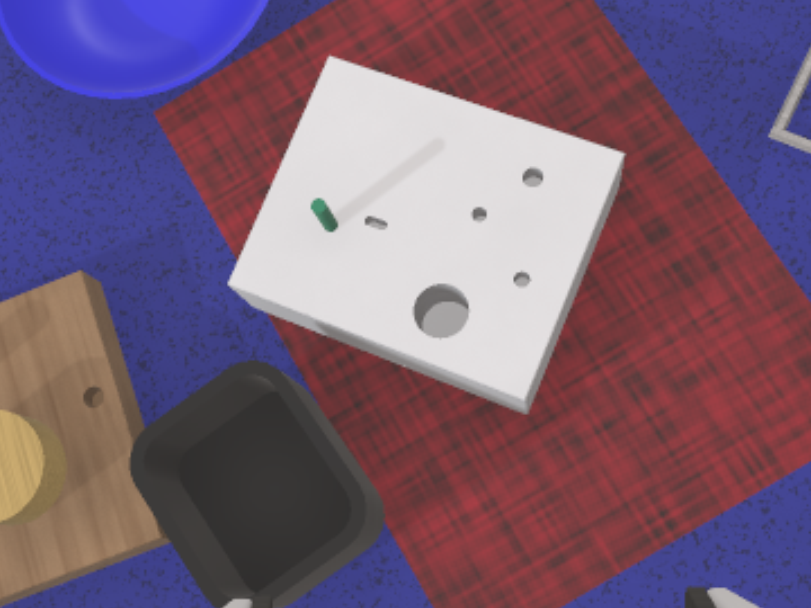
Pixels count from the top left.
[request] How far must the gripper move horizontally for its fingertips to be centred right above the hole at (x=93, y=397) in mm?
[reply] 209
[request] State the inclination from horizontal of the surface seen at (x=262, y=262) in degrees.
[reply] 0
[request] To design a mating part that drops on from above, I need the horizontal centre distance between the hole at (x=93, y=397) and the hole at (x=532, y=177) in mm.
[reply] 215
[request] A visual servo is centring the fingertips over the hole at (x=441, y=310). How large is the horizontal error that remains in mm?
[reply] 118
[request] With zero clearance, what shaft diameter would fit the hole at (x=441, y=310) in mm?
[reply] 23
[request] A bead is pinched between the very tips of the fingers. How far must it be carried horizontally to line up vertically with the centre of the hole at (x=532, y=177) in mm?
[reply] 169
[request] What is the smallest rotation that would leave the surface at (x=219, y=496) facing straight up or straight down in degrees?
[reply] 0
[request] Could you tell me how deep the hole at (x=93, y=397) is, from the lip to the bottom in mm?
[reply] 10
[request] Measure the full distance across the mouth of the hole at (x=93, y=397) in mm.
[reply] 10
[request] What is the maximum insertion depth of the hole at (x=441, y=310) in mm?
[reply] 31
